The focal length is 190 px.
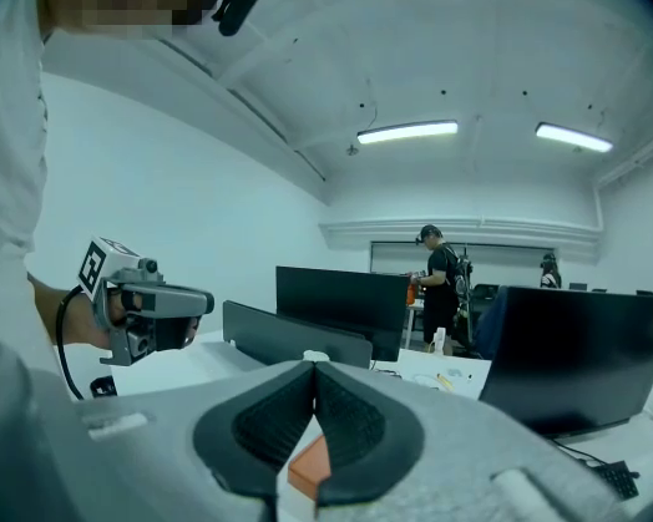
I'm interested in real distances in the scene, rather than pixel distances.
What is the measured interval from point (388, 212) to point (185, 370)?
3.673 metres

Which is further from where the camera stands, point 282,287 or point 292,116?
point 292,116

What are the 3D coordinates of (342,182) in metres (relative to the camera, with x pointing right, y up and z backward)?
(0.353, 1.734, -3.971)

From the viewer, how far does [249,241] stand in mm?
2128

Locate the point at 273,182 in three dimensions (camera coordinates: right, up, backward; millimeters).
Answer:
(-757, 1140, -2535)

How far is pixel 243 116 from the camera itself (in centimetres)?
199.0

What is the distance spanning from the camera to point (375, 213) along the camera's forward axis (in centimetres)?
358.8

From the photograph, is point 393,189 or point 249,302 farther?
point 393,189

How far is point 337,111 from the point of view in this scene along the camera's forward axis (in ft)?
7.713

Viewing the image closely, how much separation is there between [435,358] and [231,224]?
2.152m

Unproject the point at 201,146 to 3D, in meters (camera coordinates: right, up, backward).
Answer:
(-1.255, 1.177, -1.506)

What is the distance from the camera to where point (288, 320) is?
0.729 metres

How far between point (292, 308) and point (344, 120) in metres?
2.895

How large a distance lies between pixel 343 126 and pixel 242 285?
8.733ft

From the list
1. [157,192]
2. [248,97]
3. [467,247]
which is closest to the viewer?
[157,192]

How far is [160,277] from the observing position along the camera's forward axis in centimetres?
22.6

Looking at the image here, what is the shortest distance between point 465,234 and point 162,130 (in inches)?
169.16

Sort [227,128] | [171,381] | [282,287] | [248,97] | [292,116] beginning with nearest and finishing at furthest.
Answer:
[171,381] → [282,287] → [227,128] → [248,97] → [292,116]

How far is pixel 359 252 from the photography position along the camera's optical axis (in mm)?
3884

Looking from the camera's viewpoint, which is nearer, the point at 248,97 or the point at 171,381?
the point at 171,381

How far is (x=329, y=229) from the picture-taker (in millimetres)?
3854

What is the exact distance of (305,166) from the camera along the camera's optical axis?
338.9 centimetres

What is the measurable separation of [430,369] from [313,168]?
3825 millimetres
